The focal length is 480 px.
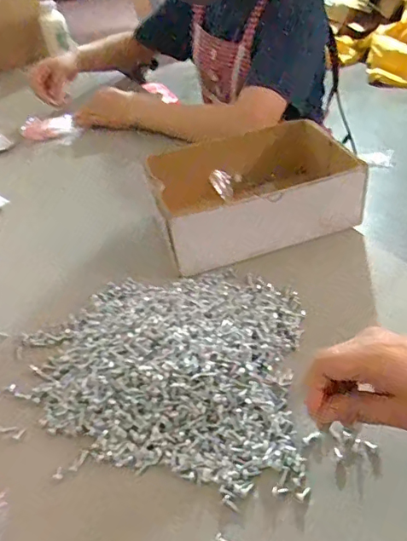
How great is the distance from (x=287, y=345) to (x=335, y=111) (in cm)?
78.5

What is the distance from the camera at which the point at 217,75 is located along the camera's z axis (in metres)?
1.055

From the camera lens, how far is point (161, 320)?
1.578ft

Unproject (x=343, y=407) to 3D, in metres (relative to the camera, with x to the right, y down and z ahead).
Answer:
(0.095, 0.093, 0.327)

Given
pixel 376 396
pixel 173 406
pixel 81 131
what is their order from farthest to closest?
pixel 81 131 > pixel 173 406 > pixel 376 396

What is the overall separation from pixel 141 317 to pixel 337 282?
27.9 centimetres

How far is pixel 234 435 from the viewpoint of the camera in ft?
1.350

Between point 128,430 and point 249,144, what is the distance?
442mm

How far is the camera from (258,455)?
1.303ft

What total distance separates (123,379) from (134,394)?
0.057ft

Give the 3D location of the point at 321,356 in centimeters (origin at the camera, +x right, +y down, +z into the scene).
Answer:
(8.0, 5.8, 32.4)

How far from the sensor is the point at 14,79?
51.90 inches

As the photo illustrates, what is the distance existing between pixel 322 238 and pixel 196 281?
18.0cm

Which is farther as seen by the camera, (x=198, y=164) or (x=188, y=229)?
(x=198, y=164)

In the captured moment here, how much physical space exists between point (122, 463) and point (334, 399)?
19.0 cm

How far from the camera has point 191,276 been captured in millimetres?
582

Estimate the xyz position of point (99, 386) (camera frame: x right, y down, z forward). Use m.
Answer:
(-0.091, 0.103, 0.449)

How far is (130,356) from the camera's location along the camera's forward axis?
1.488 ft

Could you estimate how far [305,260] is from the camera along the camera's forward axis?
2.050ft

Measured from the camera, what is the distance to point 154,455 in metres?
0.413

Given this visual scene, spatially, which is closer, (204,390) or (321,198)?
(204,390)

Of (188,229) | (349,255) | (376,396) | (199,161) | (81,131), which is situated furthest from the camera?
(81,131)

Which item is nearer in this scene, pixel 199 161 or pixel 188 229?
pixel 188 229
